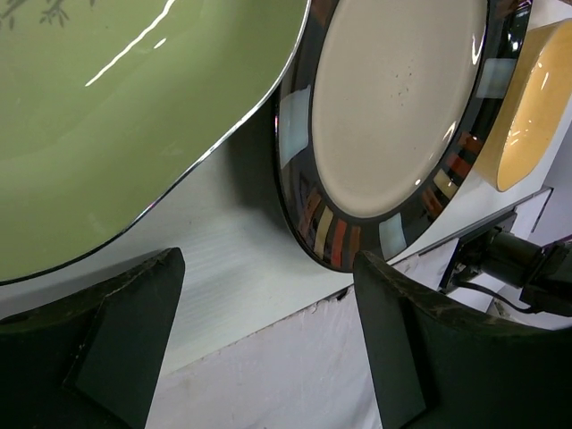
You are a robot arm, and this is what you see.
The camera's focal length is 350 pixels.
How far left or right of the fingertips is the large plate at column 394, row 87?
right 2.7 inches

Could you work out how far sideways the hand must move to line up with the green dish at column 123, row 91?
left 1.8 inches

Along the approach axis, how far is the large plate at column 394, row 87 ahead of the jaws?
3.9 inches

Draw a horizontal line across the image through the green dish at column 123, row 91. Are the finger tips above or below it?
below

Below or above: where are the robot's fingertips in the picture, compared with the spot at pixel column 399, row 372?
above

